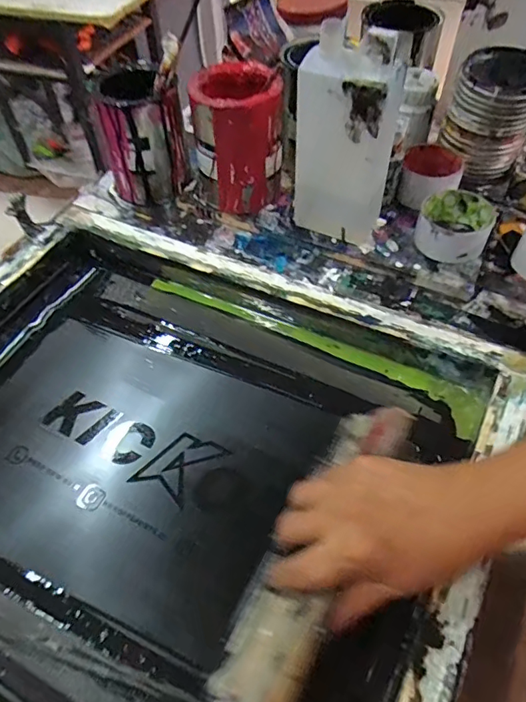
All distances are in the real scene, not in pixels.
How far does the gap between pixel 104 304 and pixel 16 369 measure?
119 millimetres

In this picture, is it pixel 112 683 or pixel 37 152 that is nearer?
pixel 112 683

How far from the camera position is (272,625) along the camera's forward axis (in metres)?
0.33

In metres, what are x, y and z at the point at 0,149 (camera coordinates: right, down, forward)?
(-1.113, -0.855, 2.110)

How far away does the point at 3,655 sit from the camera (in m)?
0.36

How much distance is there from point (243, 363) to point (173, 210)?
29.8 cm

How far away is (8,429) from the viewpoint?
0.48 metres

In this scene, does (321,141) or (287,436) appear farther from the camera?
(321,141)

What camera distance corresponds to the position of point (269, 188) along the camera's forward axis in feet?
2.12

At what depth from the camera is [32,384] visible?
19.94 inches

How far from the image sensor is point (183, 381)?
507 mm

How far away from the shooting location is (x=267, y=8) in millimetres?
633

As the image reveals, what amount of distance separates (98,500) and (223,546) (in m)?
0.12

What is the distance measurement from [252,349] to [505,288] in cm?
30.3

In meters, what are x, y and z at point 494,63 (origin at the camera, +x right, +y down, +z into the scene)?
(0.278, -0.345, 0.597)

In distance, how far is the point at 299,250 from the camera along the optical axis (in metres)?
0.62

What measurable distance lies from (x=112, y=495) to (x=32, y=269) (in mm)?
291

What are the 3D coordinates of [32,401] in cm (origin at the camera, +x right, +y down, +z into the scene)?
(-23.0, 5.0, 49.5)

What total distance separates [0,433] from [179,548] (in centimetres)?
21.0

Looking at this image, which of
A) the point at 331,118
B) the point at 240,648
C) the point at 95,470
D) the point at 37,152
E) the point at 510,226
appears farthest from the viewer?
the point at 37,152

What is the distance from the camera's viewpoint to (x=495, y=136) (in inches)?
24.23

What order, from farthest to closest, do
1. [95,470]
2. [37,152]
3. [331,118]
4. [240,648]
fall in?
[37,152], [331,118], [95,470], [240,648]
